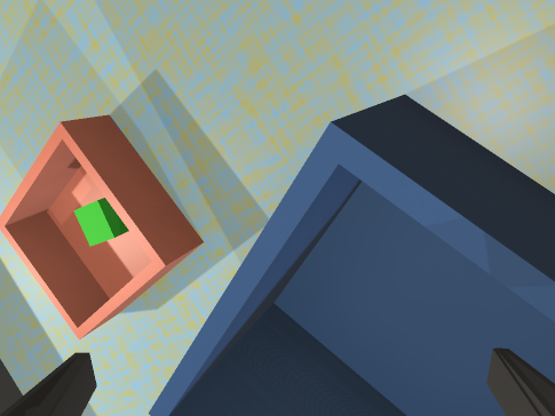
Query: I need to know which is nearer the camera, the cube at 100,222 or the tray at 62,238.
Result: The cube.
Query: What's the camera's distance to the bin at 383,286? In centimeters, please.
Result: About 19.6 cm.
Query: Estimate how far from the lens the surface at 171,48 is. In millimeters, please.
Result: About 212 mm.
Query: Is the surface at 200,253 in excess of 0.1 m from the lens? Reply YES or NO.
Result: YES.
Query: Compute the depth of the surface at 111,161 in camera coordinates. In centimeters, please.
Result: About 22.5 cm.
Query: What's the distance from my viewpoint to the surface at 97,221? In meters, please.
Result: About 0.236 m.
